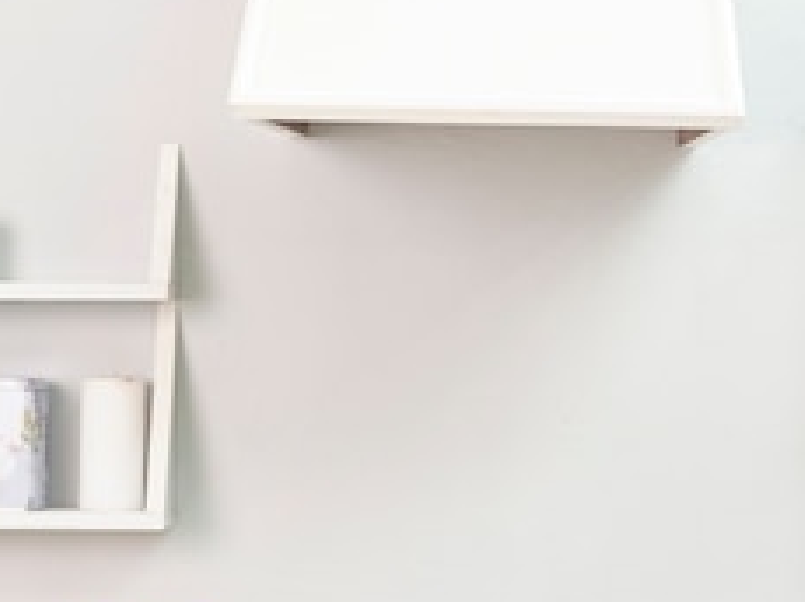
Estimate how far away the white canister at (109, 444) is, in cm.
315.8
